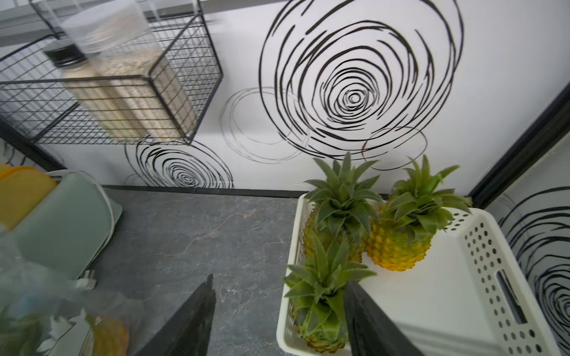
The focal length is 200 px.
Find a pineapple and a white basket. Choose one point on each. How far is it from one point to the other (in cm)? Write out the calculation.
Pineapple: pixel (341, 214), depth ≈ 26.5 cm
White basket: pixel (444, 300), depth ≈ 34.5 cm
Offset in the image plane ≈ 25.6 cm
Depth offset = 34.5 − 26.5 = 8.0 cm
Straight-line distance = √(offset in the image plane² + depth offset²) = √(25.6² + 8.0²) = 26.8 cm
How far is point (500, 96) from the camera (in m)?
0.32
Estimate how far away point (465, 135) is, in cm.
37.6
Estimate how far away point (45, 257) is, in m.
0.40
